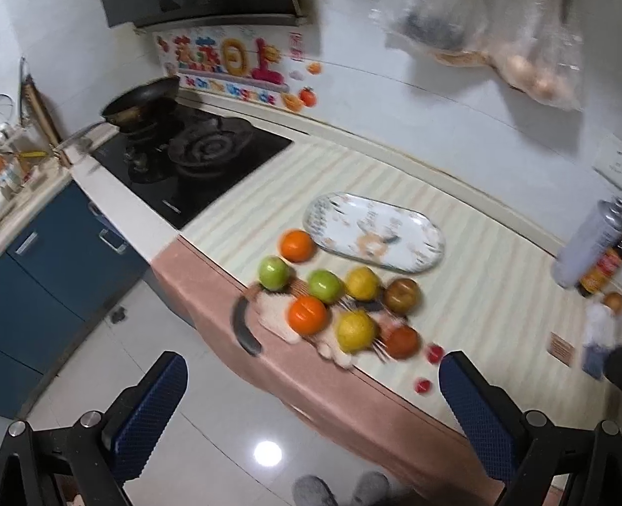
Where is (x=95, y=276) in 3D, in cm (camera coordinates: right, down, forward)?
(-102.1, 10.3, 118.9)

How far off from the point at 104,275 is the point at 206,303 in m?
1.07

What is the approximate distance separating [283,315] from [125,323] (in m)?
1.25

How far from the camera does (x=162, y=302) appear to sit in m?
1.42

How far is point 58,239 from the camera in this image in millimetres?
930

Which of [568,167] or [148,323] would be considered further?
[148,323]

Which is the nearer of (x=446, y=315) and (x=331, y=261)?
(x=446, y=315)

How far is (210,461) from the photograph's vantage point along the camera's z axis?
977 mm

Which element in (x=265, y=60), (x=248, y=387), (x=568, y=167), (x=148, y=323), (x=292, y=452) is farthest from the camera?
(x=148, y=323)

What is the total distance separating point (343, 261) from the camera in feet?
1.92

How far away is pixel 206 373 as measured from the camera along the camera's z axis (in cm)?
120.5

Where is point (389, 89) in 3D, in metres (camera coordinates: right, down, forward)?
(0.176, -0.372, 0.611)

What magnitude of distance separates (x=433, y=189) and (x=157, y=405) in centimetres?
74.4

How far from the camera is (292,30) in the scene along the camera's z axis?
0.63m

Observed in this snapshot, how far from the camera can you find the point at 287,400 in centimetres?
53.5

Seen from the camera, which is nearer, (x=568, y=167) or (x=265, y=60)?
(x=568, y=167)

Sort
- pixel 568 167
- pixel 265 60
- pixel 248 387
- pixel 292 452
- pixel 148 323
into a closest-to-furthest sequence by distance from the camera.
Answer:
1. pixel 568 167
2. pixel 265 60
3. pixel 292 452
4. pixel 248 387
5. pixel 148 323

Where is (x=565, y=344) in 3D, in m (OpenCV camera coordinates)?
(0.523, 0.181, 0.446)

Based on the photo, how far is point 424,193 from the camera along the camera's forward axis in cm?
69.3

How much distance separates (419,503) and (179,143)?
58.01 inches

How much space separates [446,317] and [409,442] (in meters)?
0.23

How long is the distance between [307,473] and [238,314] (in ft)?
2.83

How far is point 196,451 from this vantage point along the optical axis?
1.00 meters
